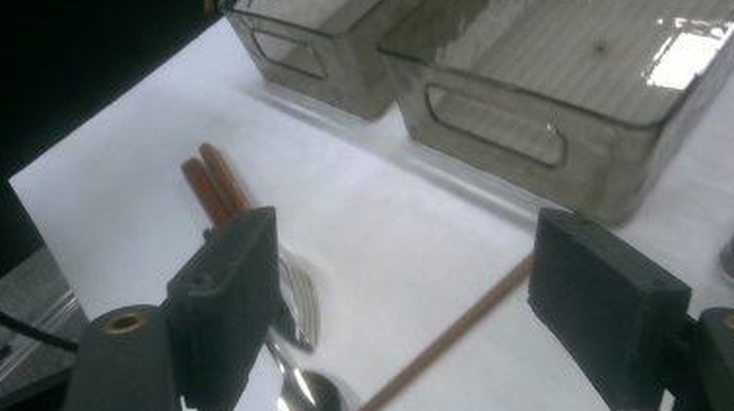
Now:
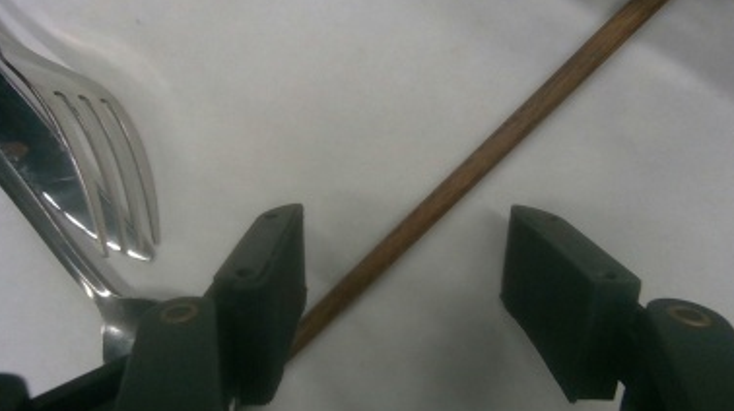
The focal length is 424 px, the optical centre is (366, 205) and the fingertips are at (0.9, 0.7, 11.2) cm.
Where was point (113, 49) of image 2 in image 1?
[311, 254]
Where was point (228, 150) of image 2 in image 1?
[358, 300]
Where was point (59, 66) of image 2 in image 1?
[285, 262]
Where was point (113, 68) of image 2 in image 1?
[309, 263]
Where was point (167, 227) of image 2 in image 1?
[323, 337]
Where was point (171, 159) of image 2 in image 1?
[330, 305]
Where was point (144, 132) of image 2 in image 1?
[319, 293]
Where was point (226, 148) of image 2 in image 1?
[357, 299]
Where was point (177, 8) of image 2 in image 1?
[343, 238]
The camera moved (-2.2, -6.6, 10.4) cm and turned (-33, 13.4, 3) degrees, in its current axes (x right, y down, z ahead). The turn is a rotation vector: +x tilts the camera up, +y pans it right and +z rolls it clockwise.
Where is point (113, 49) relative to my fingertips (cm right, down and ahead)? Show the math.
In image 1: (311, 254)
Lens distortion: small
Without the rotation = (311, 254) rotated by (33, -13.4, -3) degrees = (186, -5)
Parallax in x = 186 - 113 = 73 px
Pixels from centre = 186 - 366 = -180 px
Depth = (focal length · move right - pixels from centre · move ahead) / parallax = (424 · (-2.2) - (-180) · 10.4) / 73 = (-932.8 - (-1872)) / 73 = 939.2 / 73 = 12.9 cm
Right of the camera = (x - centre x) · depth / focal length = (113 - 366) · 12.9 / 424 = -7.7 cm
Down from the camera = (y - centre y) · depth / focal length = (49 - 205) · 12.9 / 424 = -4.7 cm
From the fingertips = (right, down, depth) - fingertips = (-7.7, -4.7, 12.9) - (0.9, 0.7, 11.2) = (-8.6, -5.4, 1.7) cm
Between the fingers? no
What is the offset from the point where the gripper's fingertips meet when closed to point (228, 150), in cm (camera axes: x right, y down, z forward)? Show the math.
In image 1: (358, 300)
Lens distortion: small
Without the rotation = (358, 300) rotated by (33, -13.4, -3) degrees = (250, 49)
Parallax in y = 49 - 150 = -101 px
Pixels from centre = 49 - 205 = -156 px
Depth = (focal length · move down - pixels from centre · move ahead) / parallax = (424 · (-6.6) - (-156) · 10.4) / (-101) = (-2798.4 - (-1622.4)) / (-101) = -1176 / (-101) = 11.6 cm
Right of the camera = (x - centre x) · depth / focal length = (228 - 366) · 11.6 / 424 = -3.8 cm
Down from the camera = (y - centre y) · depth / focal length = (150 - 205) · 11.6 / 424 = -1.5 cm
From the fingertips = (right, down, depth) - fingertips = (-3.8, -1.5, 11.6) - (0.9, 0.7, 11.2) = (-4.7, -2.2, 0.4) cm
Between the fingers? no
